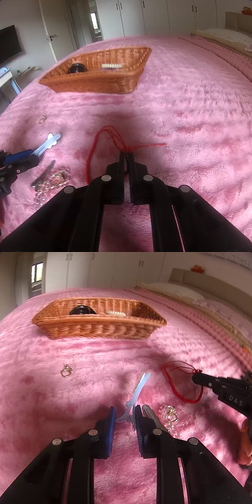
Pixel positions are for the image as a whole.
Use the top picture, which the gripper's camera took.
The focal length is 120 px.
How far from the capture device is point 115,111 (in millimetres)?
200

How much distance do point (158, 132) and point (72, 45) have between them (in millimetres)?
3119

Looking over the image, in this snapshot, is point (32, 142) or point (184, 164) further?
point (32, 142)

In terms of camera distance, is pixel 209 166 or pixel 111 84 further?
pixel 111 84

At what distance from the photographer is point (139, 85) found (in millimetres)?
251

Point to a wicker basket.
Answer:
(96, 83)

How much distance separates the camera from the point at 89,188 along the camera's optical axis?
2.68 inches

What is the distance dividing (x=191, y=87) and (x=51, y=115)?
311 millimetres

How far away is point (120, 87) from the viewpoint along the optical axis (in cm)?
21.6

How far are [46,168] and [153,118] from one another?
0.177 metres

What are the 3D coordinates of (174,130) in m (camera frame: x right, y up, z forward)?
(0.066, -0.006, 0.156)

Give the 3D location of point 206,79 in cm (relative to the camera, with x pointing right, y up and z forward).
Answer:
(21.3, 12.4, 24.9)

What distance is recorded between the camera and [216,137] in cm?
13.4

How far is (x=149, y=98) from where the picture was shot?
0.698 feet

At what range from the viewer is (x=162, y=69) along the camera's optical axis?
0.986ft

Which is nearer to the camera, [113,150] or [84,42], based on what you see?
[113,150]

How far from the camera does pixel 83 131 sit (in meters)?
0.177

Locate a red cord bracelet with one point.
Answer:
(93, 147)

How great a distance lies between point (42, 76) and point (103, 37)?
1.925 metres
